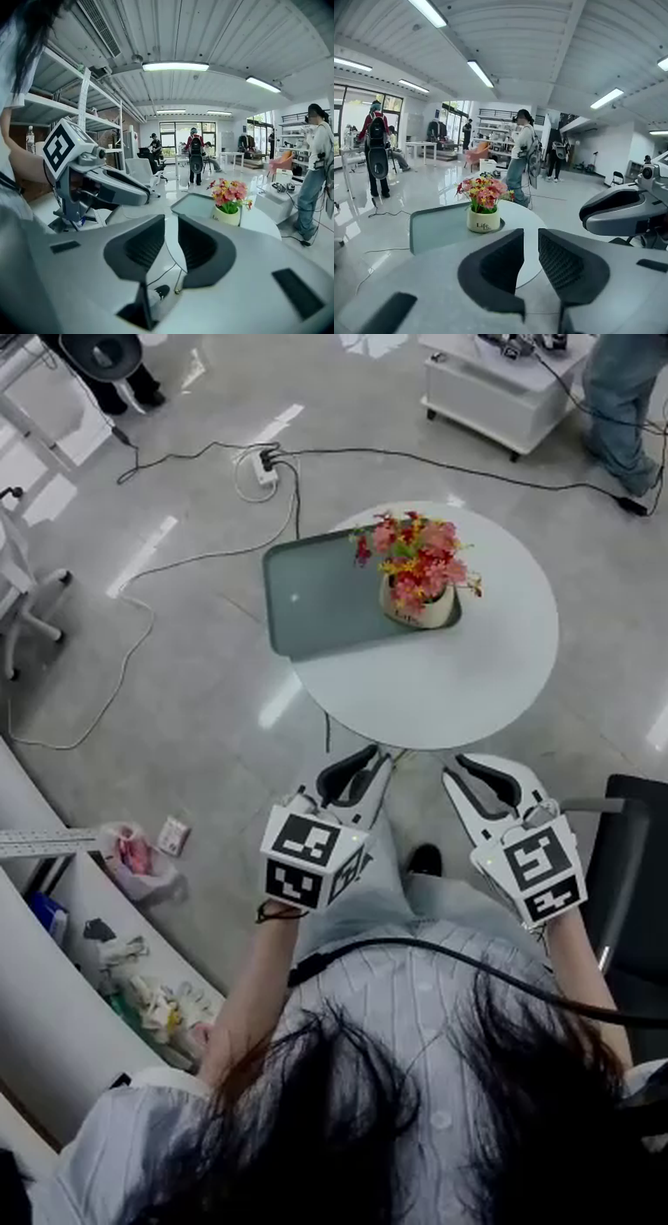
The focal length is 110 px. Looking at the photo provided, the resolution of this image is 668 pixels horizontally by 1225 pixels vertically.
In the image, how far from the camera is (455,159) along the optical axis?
15.747ft

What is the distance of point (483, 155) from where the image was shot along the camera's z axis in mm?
3487

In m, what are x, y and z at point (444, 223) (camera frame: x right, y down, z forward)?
(-0.228, 0.215, 0.414)

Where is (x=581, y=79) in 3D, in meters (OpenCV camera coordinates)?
(1.754, -2.175, 1.897)

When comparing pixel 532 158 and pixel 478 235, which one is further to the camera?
pixel 532 158

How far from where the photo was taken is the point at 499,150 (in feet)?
13.329

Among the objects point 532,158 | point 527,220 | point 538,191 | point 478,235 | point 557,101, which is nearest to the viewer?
point 478,235

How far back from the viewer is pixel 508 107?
469.6cm

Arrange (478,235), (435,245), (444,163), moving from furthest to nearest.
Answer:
(444,163)
(478,235)
(435,245)

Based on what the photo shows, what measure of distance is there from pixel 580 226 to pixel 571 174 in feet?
10.331

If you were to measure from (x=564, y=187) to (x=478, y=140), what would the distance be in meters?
3.268

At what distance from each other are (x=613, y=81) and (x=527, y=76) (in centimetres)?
210.7

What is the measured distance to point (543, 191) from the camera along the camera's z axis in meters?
2.638

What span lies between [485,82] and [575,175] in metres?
4.473

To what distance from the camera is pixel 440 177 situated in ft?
9.219

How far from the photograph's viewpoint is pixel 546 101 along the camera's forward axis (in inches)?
139.33

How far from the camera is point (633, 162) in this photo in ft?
7.752

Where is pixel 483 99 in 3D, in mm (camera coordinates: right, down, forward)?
(-773, -2700, 4357)

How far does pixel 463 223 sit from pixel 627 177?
16.475 ft

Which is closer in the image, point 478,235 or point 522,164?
point 478,235

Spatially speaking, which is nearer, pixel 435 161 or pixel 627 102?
pixel 627 102

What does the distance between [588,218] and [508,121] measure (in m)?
4.402

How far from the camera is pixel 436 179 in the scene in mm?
2692
